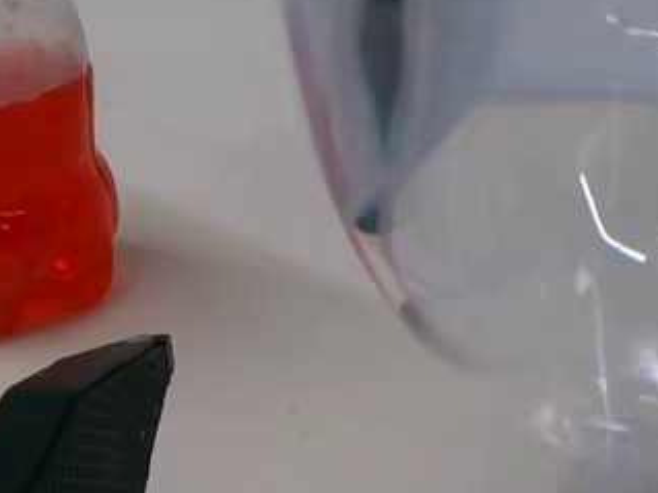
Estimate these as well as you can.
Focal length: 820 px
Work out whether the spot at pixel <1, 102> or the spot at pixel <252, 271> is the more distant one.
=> spot at pixel <252, 271>
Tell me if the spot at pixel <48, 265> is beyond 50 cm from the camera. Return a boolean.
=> false
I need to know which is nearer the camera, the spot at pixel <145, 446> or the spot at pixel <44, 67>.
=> spot at pixel <145, 446>
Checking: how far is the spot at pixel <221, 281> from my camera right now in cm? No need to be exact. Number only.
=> 27
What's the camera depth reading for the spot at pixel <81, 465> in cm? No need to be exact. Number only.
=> 7
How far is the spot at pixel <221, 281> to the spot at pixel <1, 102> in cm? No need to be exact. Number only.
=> 8
